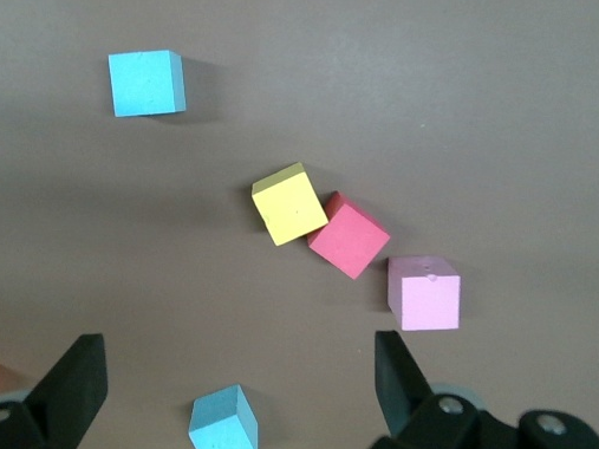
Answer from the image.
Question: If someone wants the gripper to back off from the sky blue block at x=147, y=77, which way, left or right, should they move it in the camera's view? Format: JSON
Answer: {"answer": "right"}

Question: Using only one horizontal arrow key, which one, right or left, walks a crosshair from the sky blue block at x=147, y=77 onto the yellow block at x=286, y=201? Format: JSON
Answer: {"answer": "right"}

